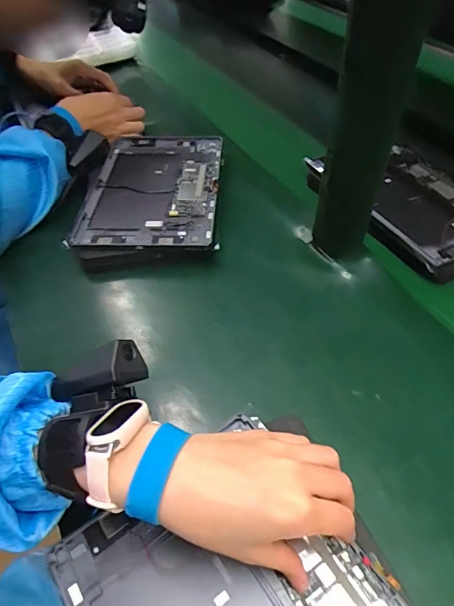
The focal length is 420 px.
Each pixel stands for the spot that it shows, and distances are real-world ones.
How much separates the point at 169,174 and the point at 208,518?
1.492ft

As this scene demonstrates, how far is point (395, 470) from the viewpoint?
344 millimetres

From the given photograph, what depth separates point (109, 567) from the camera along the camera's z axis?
276 mm

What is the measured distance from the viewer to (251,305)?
46.3 cm

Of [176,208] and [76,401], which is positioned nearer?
[76,401]

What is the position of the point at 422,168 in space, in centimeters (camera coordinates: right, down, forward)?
(27.2, -18.7, 58.5)

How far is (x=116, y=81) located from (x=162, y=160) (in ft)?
1.56

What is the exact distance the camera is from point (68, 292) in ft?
1.69

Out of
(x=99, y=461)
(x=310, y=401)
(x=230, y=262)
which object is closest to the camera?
(x=99, y=461)

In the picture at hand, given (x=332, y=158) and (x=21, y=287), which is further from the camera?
(x=21, y=287)

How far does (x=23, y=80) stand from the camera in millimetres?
739

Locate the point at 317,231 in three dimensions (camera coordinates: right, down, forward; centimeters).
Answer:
(10.7, -8.5, 49.8)

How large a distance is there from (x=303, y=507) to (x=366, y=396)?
181 mm

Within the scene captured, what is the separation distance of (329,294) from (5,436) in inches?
13.08

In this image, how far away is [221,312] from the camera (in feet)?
1.53

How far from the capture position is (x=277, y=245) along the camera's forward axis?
507mm

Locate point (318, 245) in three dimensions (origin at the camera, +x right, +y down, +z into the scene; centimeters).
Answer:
(11.1, -6.9, 50.9)

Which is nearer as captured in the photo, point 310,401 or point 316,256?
point 310,401

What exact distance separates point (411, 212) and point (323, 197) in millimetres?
162

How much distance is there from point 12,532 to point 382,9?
45.4 centimetres

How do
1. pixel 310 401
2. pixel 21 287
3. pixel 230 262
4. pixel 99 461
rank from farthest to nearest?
pixel 21 287
pixel 230 262
pixel 310 401
pixel 99 461

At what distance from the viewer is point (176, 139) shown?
62.7 cm

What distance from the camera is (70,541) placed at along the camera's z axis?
0.28 meters
